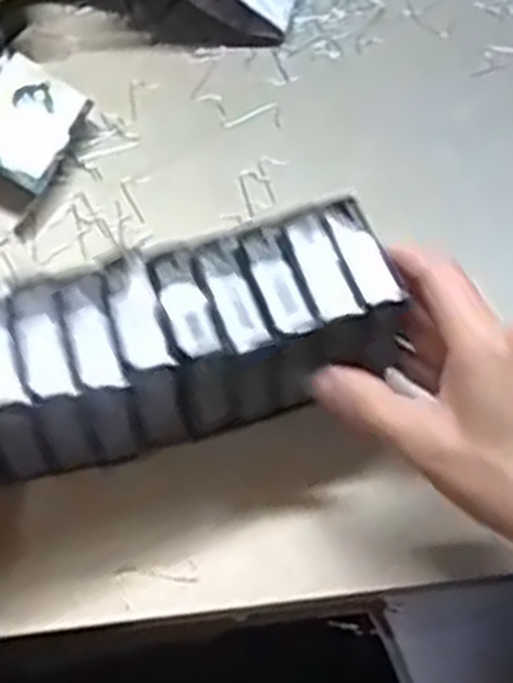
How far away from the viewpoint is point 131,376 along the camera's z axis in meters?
0.39

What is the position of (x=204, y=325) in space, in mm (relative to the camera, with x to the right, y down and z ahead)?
(-20, -7, 398)

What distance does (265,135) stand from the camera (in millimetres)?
560

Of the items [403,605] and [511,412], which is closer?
[511,412]

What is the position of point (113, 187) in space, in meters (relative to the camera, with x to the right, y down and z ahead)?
(-0.078, -0.084, 0.544)

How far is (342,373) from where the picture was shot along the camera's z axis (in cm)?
41.2

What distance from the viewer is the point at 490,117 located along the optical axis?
58.2 centimetres

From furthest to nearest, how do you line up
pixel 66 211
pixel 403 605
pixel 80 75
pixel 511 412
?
pixel 80 75 > pixel 66 211 > pixel 403 605 > pixel 511 412

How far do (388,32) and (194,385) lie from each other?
1.015 feet

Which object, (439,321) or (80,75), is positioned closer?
(439,321)

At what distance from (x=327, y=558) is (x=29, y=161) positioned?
256mm

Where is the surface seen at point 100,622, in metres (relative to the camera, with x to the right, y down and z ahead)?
(-0.065, 0.117, 0.429)

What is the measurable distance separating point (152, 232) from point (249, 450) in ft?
0.45

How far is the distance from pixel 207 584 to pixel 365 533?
0.07 meters

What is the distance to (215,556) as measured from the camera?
1.450 feet

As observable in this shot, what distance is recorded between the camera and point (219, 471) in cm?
45.8

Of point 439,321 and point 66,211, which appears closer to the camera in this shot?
point 439,321

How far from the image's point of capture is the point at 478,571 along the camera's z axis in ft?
1.41

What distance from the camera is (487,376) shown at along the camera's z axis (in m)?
0.38

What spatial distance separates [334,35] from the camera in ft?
1.99

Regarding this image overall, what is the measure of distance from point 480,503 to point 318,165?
24.1 centimetres

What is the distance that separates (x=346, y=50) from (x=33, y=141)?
0.654 ft

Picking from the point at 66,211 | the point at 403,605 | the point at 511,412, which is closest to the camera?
the point at 511,412
